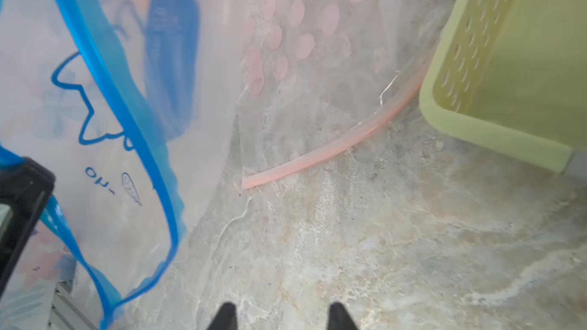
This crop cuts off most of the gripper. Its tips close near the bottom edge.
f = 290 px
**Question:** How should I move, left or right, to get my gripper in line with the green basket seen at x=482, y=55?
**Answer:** I'd say right.

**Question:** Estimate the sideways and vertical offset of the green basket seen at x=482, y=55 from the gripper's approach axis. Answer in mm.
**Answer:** It's 134 mm right and 58 mm up in the gripper's frame.

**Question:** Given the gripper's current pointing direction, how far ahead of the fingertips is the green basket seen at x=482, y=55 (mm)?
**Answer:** Around 143 mm to go.

